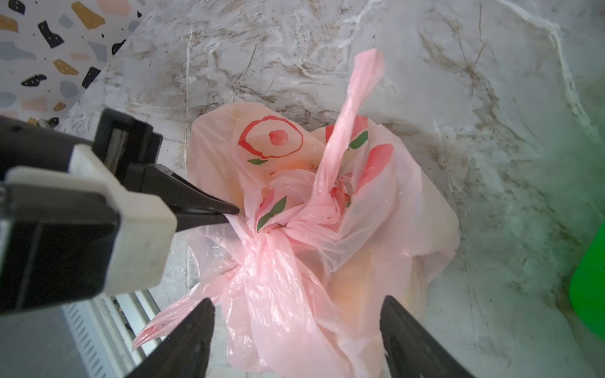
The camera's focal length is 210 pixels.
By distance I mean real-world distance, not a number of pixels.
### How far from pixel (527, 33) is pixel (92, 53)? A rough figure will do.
83 cm

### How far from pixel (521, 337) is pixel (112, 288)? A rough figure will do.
32 cm

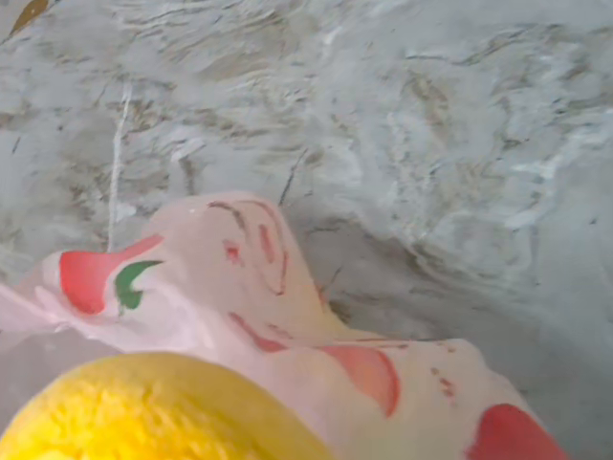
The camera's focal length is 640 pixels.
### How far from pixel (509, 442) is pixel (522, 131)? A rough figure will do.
30 cm

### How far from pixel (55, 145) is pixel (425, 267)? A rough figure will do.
31 cm

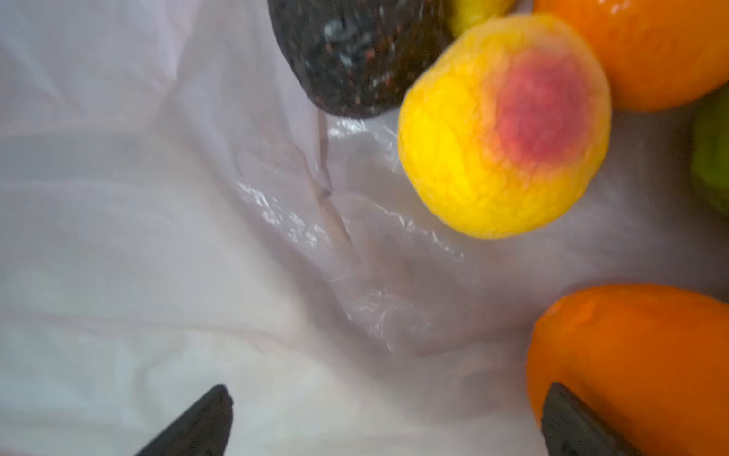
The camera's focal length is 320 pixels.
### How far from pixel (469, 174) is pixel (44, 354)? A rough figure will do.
23 cm

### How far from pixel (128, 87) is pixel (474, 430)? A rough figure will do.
22 cm

